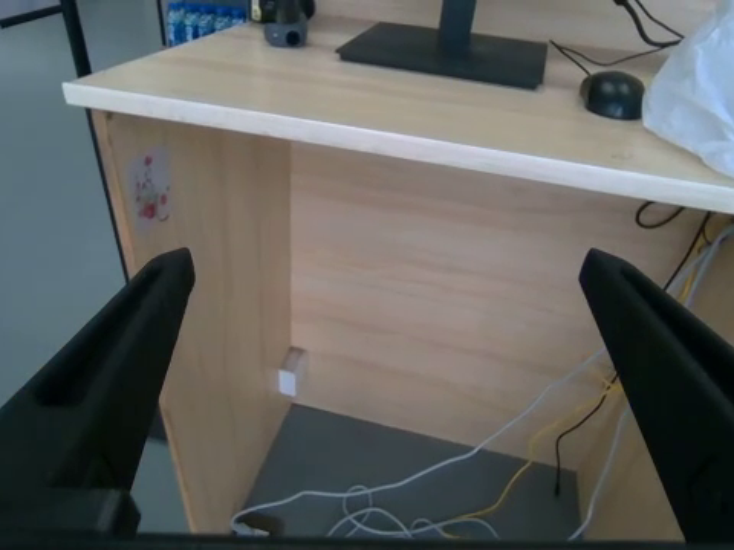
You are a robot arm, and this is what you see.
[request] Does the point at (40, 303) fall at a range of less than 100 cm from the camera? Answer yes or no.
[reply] no
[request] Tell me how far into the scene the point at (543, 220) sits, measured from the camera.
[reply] 81.7 cm
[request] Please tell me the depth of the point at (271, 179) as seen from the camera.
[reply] 80.7 cm
